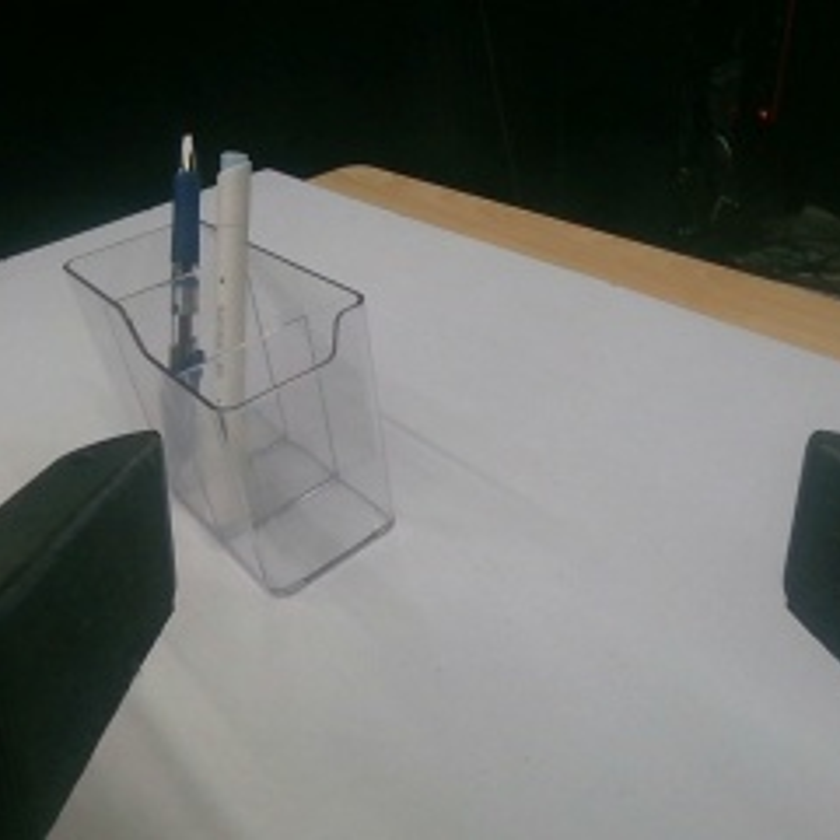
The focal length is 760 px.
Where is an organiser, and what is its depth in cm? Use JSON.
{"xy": [260, 407], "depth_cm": 23.9}
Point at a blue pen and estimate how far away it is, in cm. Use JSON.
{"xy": [183, 264], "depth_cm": 32.6}
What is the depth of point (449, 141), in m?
1.558
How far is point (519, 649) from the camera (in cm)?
25.6
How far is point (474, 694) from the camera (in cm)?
24.3
